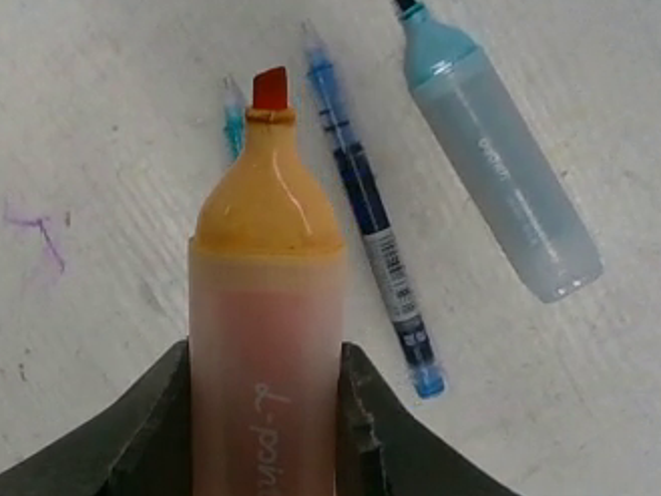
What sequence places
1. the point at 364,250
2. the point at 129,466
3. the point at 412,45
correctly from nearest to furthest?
the point at 129,466 < the point at 412,45 < the point at 364,250

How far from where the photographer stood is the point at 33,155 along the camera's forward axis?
250 mm

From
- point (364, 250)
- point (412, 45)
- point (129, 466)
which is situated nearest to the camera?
point (129, 466)

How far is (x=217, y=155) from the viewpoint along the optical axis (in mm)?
249

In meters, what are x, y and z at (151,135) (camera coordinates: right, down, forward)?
(-0.057, -0.035, 0.248)

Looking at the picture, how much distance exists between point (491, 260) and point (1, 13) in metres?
0.17

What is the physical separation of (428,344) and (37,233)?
0.13 meters

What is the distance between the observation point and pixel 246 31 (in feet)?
0.79

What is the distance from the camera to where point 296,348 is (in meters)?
0.12

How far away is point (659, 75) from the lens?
0.24m

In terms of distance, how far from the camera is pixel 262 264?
0.11 m

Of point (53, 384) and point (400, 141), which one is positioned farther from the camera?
point (53, 384)

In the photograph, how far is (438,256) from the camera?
9.98 inches

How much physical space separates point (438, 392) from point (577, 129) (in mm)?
93

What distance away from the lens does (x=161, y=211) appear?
9.96 inches

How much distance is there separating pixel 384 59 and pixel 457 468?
0.571 feet

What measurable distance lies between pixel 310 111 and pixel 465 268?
0.229 ft

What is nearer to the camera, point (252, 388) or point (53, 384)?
point (252, 388)

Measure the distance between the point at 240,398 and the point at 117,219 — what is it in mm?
148

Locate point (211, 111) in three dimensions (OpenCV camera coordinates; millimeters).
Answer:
(-37, -42, 246)

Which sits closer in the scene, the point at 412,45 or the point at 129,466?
the point at 129,466

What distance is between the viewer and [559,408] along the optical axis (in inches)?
10.37

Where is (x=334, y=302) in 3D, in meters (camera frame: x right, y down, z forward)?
(0.001, 0.008, 0.121)
